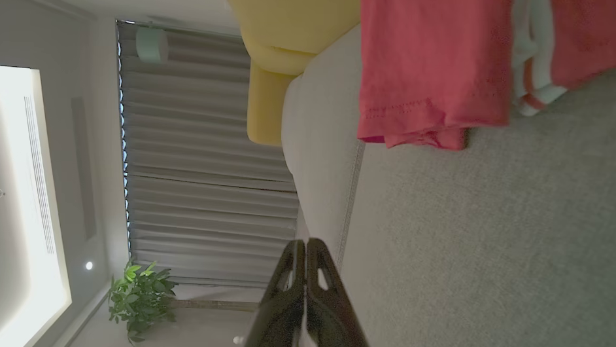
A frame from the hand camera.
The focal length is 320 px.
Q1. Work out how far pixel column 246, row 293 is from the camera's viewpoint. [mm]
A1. 3963 mm

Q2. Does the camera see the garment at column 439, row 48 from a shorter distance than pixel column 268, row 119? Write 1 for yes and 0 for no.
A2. 1

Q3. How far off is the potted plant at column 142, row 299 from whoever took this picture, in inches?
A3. 122.2 in

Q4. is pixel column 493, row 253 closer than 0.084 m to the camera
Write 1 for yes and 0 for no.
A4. 0

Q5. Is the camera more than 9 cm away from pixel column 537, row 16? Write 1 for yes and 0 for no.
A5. 1

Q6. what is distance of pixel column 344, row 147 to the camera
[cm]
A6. 61.6 cm

